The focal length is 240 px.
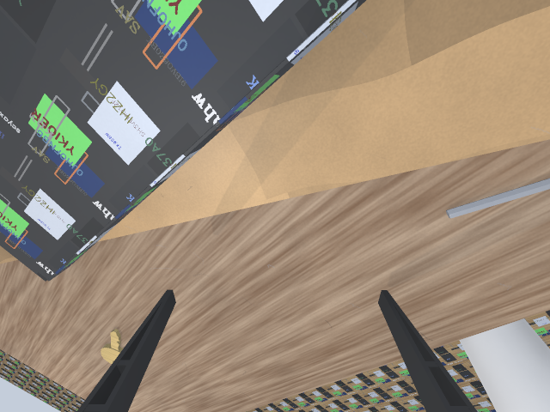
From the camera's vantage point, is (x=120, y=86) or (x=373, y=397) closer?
(x=120, y=86)

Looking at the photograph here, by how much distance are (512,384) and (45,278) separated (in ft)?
1.480

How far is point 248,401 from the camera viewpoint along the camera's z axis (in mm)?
173

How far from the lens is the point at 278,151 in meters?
0.084

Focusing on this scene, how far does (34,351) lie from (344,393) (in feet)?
6.207

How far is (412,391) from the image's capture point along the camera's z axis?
143.2cm

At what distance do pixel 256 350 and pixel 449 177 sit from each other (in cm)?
13.5

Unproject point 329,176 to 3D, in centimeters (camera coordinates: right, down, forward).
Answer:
(1.9, -1.1, 8.4)

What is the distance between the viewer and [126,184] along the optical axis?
3.43 inches

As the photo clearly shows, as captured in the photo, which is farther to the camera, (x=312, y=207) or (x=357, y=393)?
(x=357, y=393)

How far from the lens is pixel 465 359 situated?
4.032ft

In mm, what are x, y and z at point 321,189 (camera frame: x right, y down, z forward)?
(17, -6, 87)

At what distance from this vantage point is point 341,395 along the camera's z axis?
159.0cm

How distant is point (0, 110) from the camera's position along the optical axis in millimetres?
83

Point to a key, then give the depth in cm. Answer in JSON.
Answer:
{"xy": [112, 348], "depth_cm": 17.0}

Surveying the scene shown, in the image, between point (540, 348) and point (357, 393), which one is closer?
point (540, 348)

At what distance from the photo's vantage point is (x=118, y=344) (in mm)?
166
